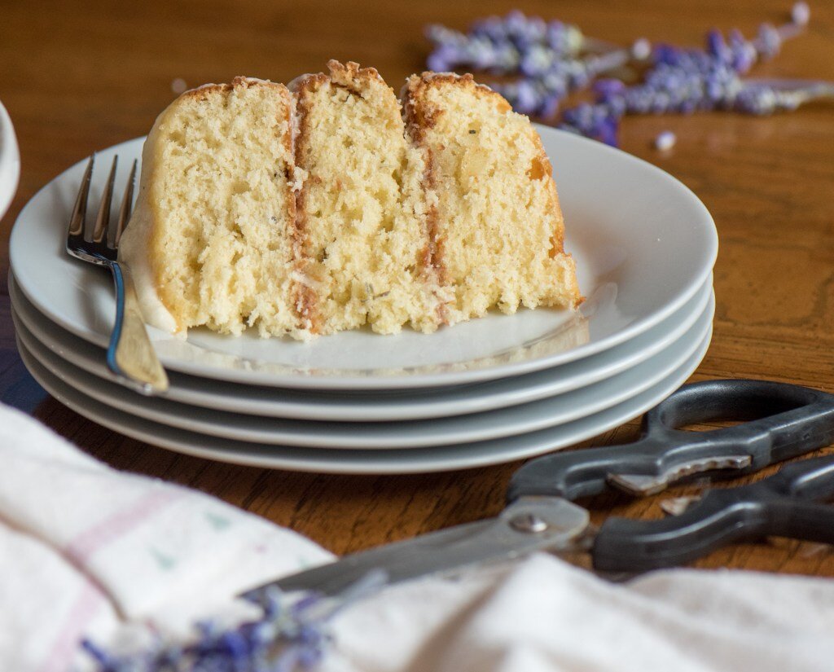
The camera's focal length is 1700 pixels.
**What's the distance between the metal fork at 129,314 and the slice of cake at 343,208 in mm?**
82

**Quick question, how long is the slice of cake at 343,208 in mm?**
117

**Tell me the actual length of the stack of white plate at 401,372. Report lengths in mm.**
168

